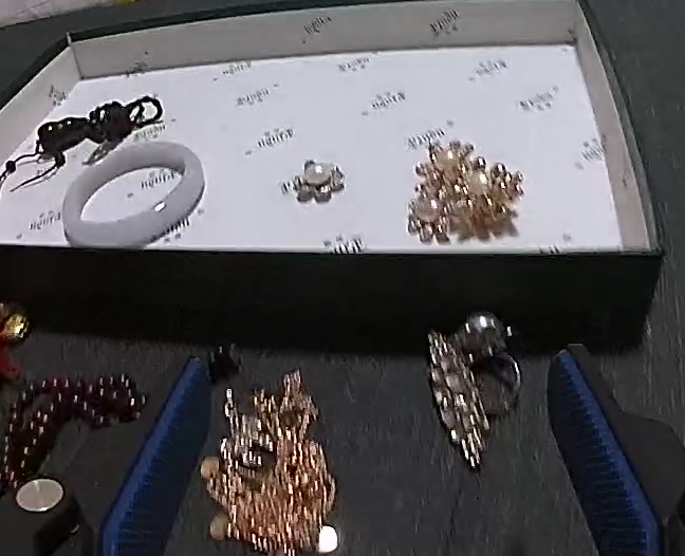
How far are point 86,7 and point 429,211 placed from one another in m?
0.56

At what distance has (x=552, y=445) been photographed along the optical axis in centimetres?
16.9

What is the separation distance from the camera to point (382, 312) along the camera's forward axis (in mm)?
199

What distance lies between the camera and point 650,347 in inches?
7.25

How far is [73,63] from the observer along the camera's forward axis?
393 millimetres

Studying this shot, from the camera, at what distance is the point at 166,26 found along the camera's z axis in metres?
0.37

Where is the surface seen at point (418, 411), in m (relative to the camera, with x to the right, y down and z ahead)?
(0.022, 0.039, 0.185)

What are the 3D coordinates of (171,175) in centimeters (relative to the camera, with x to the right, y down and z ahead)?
(-8.1, -4.7, 29.5)

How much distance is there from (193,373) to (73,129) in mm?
271

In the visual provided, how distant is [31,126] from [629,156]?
332 mm

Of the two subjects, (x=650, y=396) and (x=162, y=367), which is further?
(x=162, y=367)

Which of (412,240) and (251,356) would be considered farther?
(412,240)

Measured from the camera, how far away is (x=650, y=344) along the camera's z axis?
18.5 centimetres

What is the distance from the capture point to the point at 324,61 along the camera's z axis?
1.154ft

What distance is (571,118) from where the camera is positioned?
10.79 inches

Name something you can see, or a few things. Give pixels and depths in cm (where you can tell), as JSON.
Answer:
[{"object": "dark green tray", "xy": [266, 274], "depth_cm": 19.7}, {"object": "pale bangle", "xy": [134, 196]}, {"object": "small brooch", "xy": [317, 182], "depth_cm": 26.4}]

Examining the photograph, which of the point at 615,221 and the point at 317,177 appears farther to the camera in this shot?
the point at 317,177

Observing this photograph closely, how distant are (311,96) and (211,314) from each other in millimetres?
153
